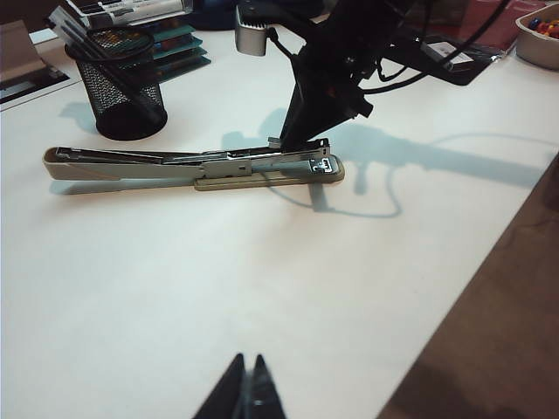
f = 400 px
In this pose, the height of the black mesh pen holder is 9.3 cm.
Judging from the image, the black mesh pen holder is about 12.5 cm long.
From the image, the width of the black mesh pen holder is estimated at 7.5 cm.
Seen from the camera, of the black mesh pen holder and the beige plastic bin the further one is the beige plastic bin.
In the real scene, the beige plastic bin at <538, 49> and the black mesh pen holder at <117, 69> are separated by 59.7 cm, point to point.
